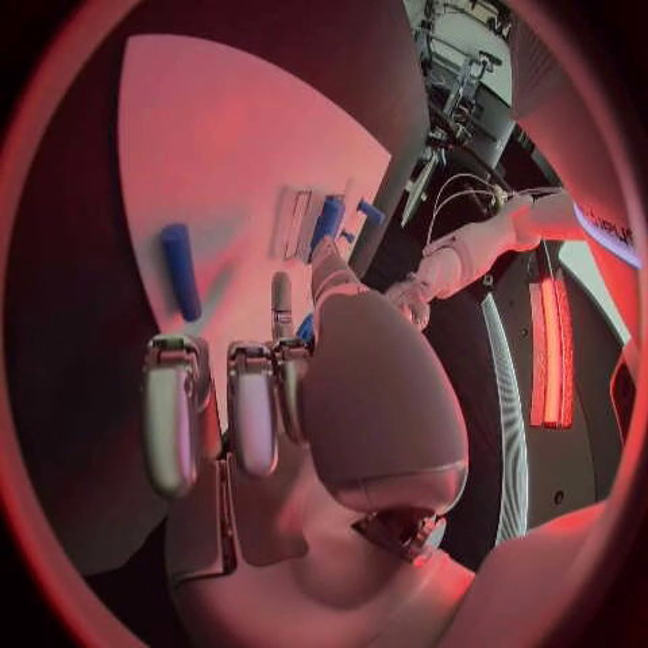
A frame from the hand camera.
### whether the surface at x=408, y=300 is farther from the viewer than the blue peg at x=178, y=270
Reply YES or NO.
YES

